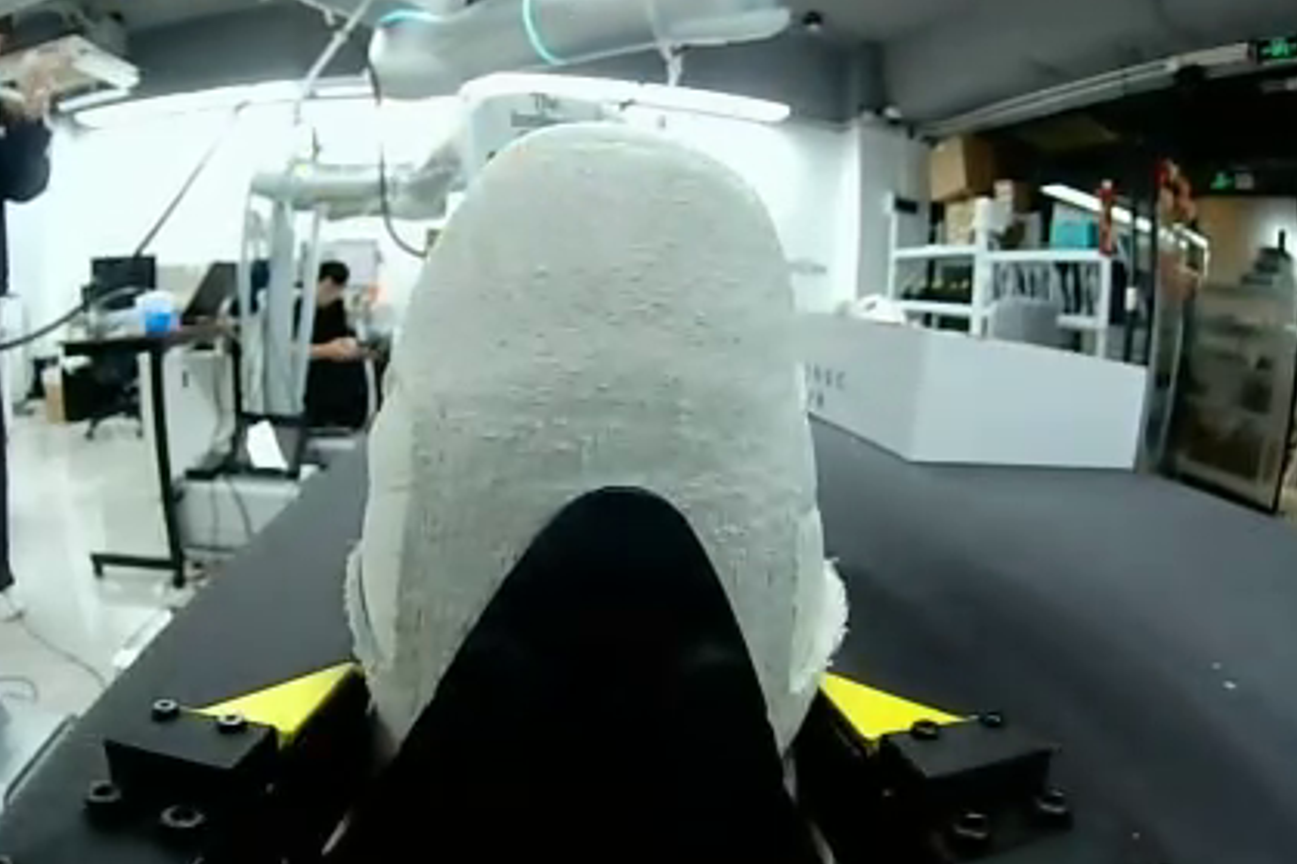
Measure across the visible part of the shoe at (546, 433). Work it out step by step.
True span ≈ 6.2 cm
Opposite edges: (372, 431), (811, 438)
Span in the image = sqrt((811 - 372)^2 + (438 - 431)^2) = 439 px
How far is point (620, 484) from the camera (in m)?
0.080
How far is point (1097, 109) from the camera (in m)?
2.952
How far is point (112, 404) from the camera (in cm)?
341.0
